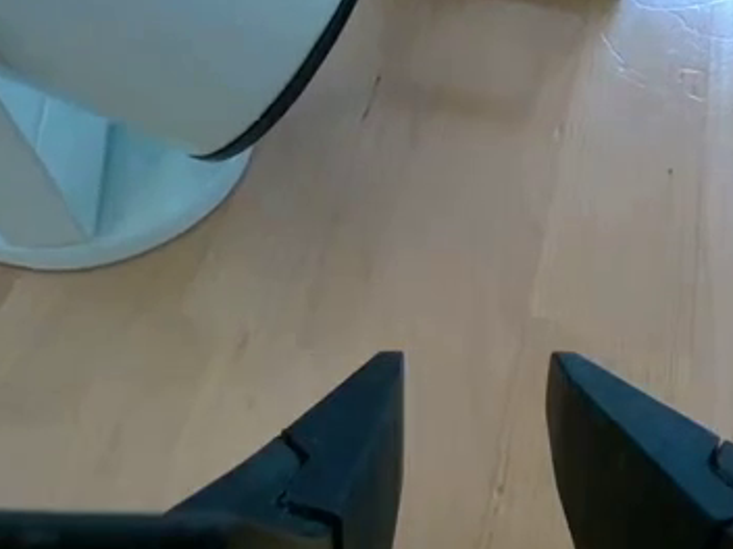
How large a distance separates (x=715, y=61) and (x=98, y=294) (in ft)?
0.75

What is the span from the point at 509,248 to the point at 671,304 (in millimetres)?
50

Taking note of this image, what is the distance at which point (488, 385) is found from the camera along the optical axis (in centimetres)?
17.8

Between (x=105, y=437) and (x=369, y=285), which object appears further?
(x=369, y=285)

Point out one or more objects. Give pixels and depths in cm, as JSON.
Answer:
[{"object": "white cylinder roll", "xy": [123, 32], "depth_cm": 13.2}]

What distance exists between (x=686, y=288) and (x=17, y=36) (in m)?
0.18

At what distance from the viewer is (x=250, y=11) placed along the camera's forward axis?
0.13 metres

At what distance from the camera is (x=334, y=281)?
0.638 feet

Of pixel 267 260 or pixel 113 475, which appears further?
pixel 267 260

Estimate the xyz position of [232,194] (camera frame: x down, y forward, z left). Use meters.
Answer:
(-0.025, 0.210, 0.041)

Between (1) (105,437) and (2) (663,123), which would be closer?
(1) (105,437)

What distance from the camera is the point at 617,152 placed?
0.22 metres

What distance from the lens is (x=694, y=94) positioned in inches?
9.26

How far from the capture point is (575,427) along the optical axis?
0.09 metres

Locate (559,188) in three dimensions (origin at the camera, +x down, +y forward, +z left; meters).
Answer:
(-0.028, 0.213, -0.062)

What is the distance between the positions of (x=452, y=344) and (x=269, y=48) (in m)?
0.09

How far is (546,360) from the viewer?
182mm

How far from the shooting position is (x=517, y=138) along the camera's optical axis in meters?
0.22
